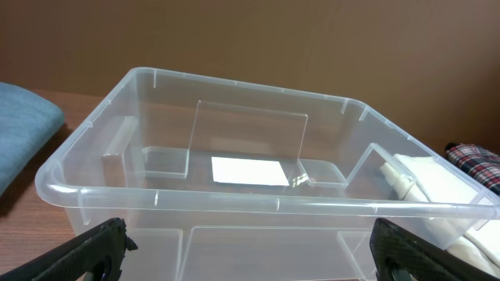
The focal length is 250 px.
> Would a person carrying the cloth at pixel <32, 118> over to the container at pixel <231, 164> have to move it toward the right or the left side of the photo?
right
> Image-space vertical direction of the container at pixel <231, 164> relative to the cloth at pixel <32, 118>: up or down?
down
